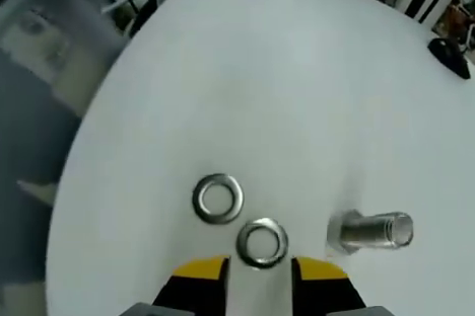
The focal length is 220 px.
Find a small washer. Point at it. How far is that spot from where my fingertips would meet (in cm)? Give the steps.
Where the fingertips would meet: at (259, 262), depth ≈ 12.5 cm
Small washer: at (269, 225), depth ≈ 14.1 cm
Ahead = object depth - fingertip depth = 14.1 - 12.5 = 1.6 cm
Right of the fingertips ≈ 0.7 cm
Down from the fingertips ≈ -2.0 cm
Total distance = √(ahead² + right² + down²) = √(1.6² + 0.7² + (-2.0)²) = 2.7 cm
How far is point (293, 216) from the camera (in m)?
0.144
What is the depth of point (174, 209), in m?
0.142
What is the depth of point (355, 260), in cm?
13.5
